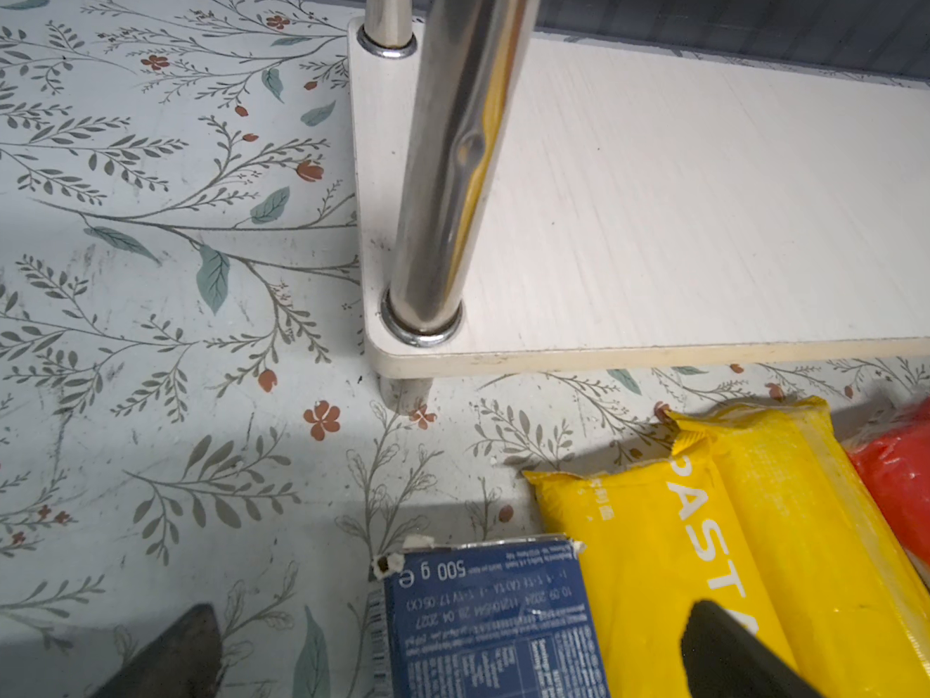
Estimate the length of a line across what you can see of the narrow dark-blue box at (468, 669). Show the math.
Actual size ~ 7.4 cm
Edge pixels: (376, 679), (599, 657)
Apparent size = sqrt((599 - 376)**2 + (679 - 657)**2) = 224 px
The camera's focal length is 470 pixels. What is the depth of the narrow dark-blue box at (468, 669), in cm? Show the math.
Distance from the camera = focal length * actual size / apparent size = 470 * 7.4 / 224 = 15.5 cm
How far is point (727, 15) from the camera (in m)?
0.47
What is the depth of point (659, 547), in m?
0.18
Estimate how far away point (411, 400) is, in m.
0.21
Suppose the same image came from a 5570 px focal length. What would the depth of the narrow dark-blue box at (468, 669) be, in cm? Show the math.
Distance from the camera = focal length * actual size / apparent size = 5570 * 7.4 / 224 = 184.0 cm
